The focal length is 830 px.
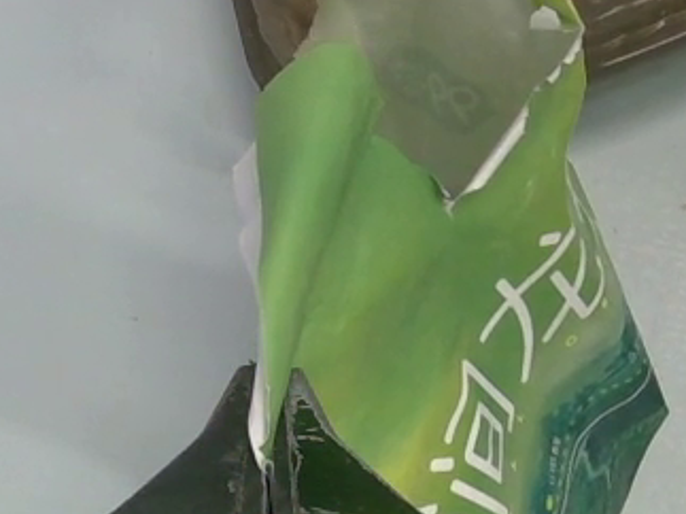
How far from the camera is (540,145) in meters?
0.206

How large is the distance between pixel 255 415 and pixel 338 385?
0.043 metres

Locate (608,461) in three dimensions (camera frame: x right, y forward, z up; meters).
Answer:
(0.092, 0.295, -0.071)

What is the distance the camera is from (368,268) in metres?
0.160

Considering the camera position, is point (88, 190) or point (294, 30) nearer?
point (294, 30)

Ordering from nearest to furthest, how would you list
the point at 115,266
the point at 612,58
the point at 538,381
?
the point at 538,381 → the point at 612,58 → the point at 115,266

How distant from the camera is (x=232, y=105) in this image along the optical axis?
1.573 ft

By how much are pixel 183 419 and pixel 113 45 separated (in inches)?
9.53

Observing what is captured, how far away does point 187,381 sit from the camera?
1.440ft

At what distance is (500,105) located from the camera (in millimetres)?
198

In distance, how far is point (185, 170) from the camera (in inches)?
18.74

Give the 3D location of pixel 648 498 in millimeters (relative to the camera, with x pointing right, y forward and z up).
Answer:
(131, 365, -104)

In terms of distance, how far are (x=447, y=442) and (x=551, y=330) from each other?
0.195 ft

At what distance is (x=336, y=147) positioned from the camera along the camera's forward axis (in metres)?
0.143

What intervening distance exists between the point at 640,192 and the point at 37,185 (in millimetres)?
344

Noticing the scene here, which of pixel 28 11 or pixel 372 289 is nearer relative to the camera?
pixel 372 289

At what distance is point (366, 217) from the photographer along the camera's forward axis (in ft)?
0.518

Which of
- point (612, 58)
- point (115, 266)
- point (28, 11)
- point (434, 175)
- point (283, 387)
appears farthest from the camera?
point (28, 11)

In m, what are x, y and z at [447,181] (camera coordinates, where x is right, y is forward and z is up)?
(0.023, 0.187, 0.017)

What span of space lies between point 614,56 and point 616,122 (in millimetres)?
59

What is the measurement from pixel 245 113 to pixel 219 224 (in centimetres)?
6.7

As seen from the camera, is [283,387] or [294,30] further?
[294,30]

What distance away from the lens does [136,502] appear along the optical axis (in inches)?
3.45
